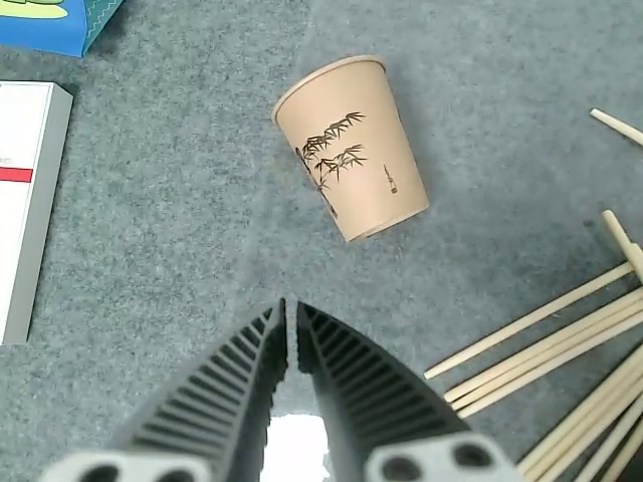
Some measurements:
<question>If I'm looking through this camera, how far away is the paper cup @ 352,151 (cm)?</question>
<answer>roughly 24.1 cm</answer>
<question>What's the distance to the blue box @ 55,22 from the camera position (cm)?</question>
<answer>roughly 31.8 cm</answer>
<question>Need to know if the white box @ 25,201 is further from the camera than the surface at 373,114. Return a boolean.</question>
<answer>true</answer>
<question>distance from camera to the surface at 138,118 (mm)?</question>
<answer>roughly 333 mm</answer>
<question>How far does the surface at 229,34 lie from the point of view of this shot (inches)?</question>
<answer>roughly 13.1 in</answer>
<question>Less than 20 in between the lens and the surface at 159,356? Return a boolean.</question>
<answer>true</answer>
